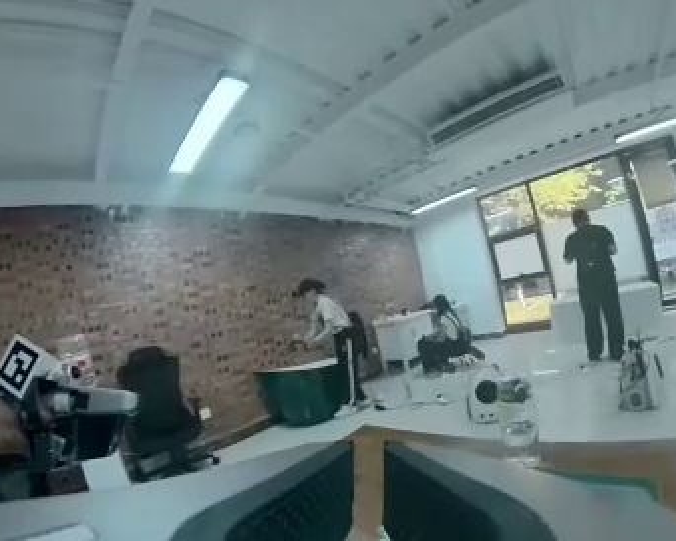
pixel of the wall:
(124, 289)
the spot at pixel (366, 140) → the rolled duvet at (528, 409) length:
no rolled duvet in this image
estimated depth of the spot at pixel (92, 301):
2.24 m
